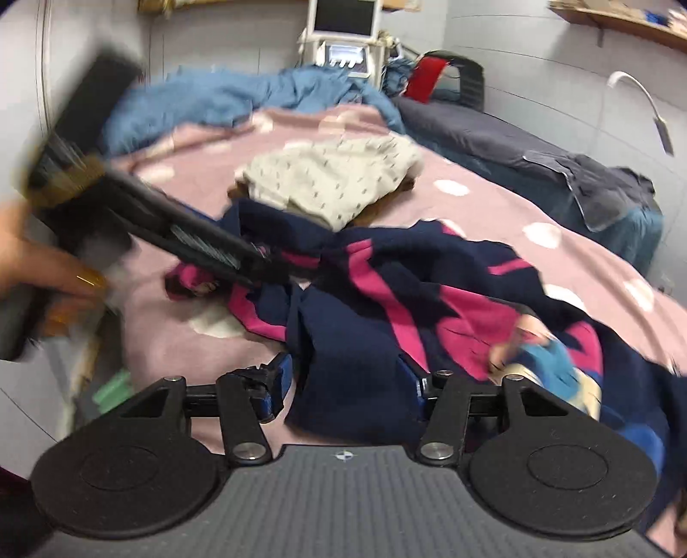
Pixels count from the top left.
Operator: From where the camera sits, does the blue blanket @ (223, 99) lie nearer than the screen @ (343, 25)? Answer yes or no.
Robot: yes
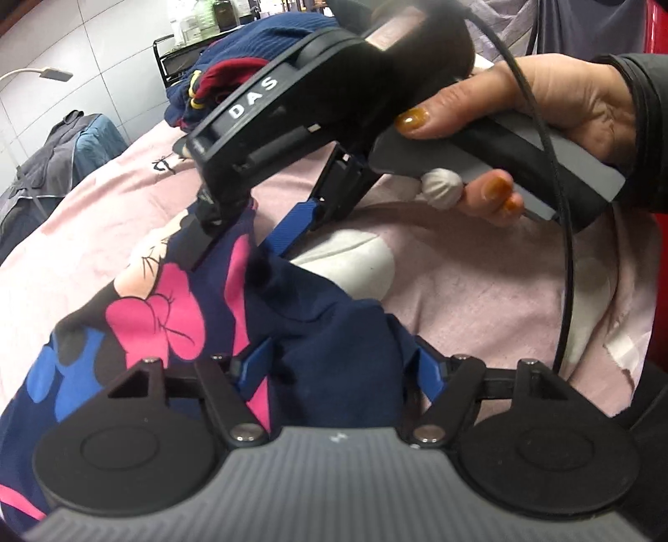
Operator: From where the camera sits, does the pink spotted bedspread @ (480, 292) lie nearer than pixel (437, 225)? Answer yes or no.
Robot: yes
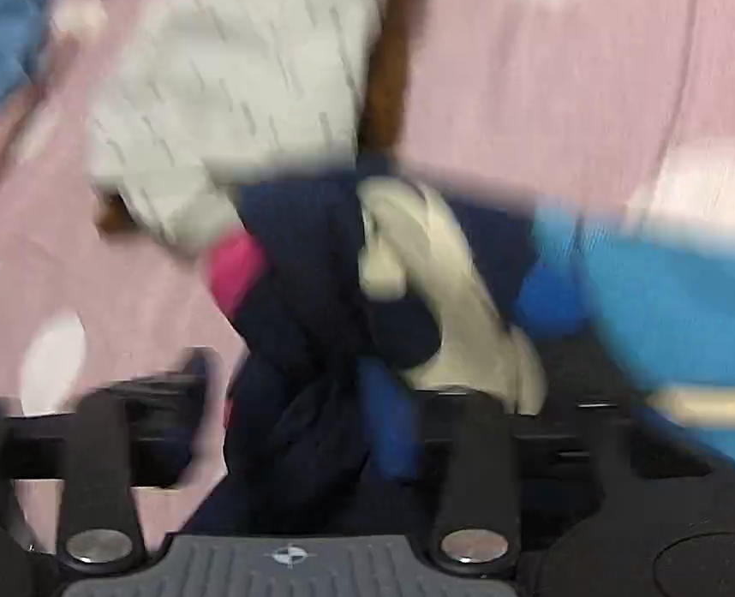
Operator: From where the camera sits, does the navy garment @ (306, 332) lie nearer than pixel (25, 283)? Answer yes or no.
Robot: yes
